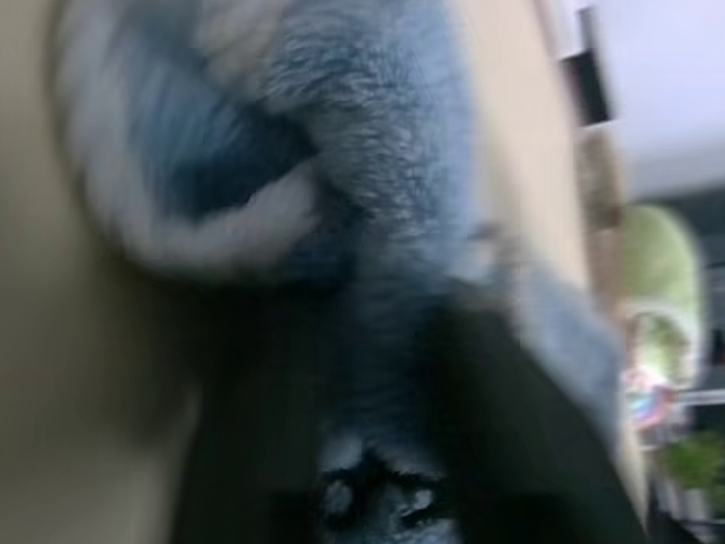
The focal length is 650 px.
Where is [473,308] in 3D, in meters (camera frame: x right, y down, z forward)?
(0.014, 0.004, 0.083)

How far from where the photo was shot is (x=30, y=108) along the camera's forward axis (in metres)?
0.069

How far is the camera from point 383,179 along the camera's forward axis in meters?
0.075

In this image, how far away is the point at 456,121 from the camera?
8.3cm

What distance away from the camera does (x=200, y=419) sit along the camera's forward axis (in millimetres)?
68

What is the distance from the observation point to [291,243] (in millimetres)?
74

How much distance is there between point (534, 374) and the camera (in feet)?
0.249

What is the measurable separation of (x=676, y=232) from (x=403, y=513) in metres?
0.619

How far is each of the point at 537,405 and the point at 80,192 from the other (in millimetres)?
57

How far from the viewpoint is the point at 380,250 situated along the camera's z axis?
0.255 ft

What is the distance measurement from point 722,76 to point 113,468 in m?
1.067

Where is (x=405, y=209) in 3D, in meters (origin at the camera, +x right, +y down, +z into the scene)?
(0.005, -0.007, 0.077)

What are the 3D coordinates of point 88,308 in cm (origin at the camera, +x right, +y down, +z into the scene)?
(-3.1, 0.4, 7.2)

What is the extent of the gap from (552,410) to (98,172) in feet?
0.186

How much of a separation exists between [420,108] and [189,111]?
27 mm

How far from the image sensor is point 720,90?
0.971 m

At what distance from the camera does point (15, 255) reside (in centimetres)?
6.6
